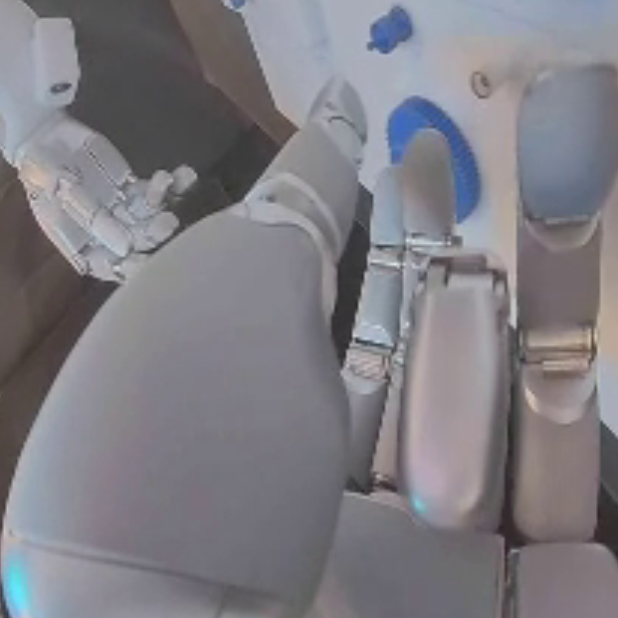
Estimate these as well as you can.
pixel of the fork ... No fork in view.
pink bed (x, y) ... Pink bed not visible.
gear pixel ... (464, 165)
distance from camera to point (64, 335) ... 47.7 in.
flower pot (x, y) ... Not in the image.
